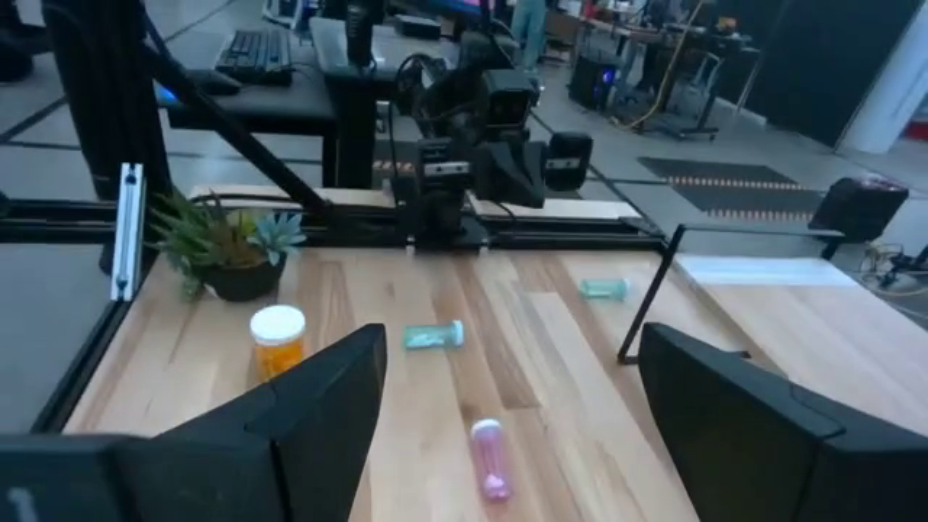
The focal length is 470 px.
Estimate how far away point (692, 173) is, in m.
3.85
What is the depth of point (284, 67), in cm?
100.6
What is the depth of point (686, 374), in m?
0.09
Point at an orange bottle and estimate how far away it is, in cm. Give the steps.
Location: (279, 321)
Edges: (256, 345), (302, 336)
Apparent size = √((302 − 256)² + (345 − 336)²) = 47 px
True size ≈ 3.8 cm
Depth = focal length × true size ÷ apparent size = 470 × 3.8 ÷ 47 = 38.0 cm
